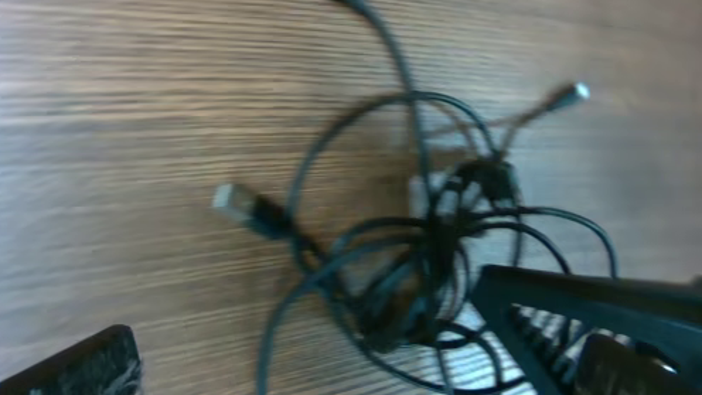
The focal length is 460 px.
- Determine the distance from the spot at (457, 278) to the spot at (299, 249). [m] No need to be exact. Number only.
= 0.09
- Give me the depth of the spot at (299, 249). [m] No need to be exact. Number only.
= 0.21
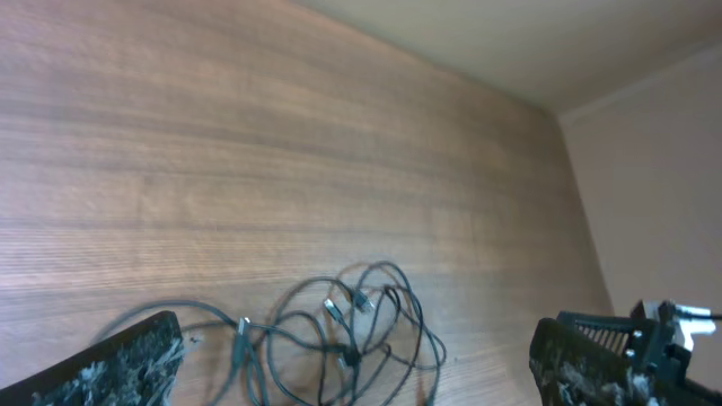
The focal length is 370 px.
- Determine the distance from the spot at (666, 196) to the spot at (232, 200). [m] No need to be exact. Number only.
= 0.88
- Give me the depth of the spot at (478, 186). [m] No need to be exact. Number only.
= 0.65
